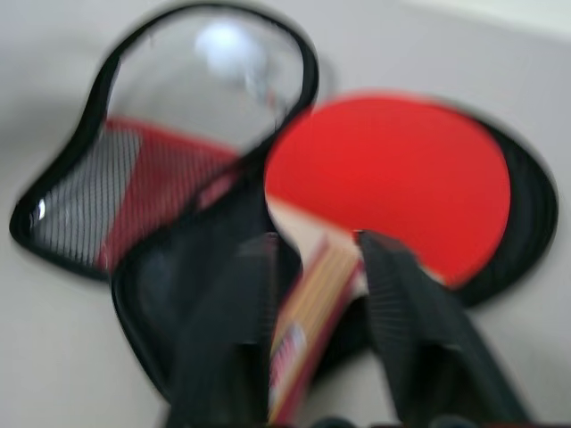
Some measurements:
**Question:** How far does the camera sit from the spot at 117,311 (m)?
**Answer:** ~0.179 m

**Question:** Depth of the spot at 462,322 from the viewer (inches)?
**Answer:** ~2.5 in

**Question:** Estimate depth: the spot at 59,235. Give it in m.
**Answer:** ~0.223 m

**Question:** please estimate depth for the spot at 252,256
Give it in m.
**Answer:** ~0.079 m

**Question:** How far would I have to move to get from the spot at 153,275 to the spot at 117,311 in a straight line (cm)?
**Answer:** ~2.6 cm

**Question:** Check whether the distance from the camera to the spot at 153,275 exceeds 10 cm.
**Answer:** yes

